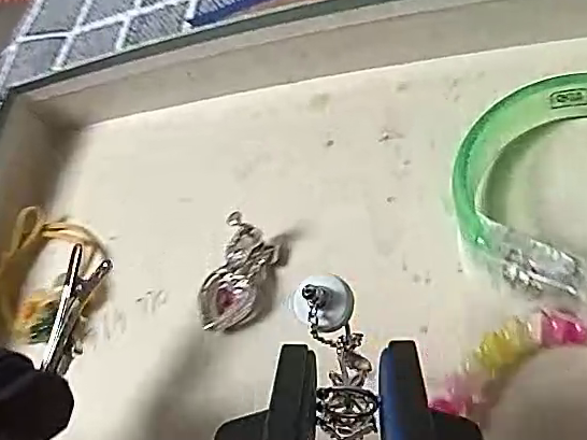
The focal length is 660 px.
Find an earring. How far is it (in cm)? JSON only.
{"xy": [230, 293], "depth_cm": 19.5}
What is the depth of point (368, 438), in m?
0.164
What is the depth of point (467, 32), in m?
0.206
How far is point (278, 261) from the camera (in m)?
0.200
